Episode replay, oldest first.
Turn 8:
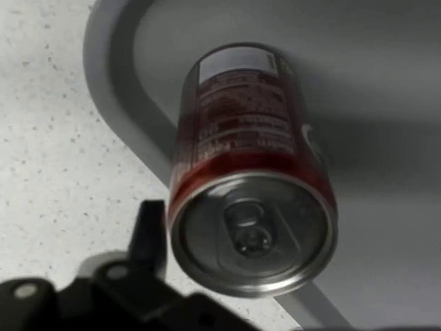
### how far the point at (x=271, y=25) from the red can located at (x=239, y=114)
About 74 mm.

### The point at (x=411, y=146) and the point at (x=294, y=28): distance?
About 92 mm.

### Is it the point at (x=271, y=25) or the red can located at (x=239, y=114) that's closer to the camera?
The red can located at (x=239, y=114).

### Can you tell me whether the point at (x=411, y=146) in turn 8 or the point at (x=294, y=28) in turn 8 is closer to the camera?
The point at (x=294, y=28) in turn 8.

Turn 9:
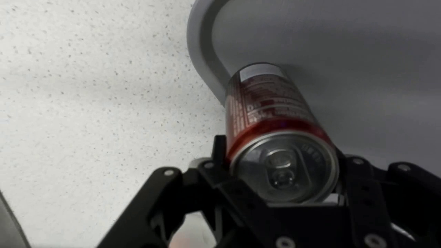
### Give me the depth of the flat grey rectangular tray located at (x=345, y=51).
About 229 mm.

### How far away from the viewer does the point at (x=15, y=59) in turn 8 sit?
About 244 mm.

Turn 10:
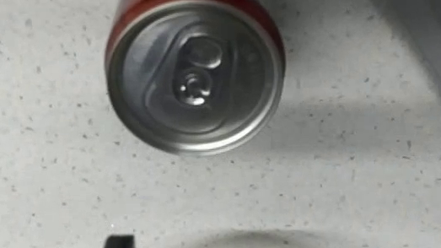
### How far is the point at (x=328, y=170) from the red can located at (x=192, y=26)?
About 186 mm.

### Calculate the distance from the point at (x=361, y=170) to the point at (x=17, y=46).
About 191 mm.

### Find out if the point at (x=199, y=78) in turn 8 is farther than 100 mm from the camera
Yep.

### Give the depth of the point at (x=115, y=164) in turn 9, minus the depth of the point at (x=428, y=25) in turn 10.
42 mm.

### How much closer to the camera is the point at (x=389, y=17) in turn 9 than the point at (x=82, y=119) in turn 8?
52 mm.

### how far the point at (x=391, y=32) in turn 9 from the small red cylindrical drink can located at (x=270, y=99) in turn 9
About 155 mm.

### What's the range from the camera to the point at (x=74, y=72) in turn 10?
About 303 mm.

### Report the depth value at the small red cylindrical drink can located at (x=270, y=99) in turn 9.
About 144 mm.

